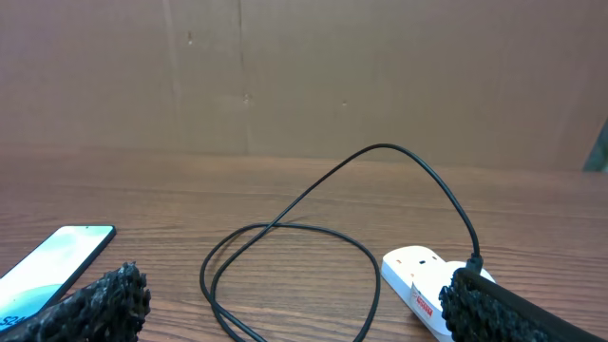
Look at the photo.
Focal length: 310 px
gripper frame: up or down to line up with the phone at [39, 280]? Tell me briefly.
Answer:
You'd move down.
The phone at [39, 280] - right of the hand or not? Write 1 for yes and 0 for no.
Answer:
0
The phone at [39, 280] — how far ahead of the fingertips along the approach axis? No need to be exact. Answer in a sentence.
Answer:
To be level with the phone at [39, 280], the gripper must still advance 0.17 metres.
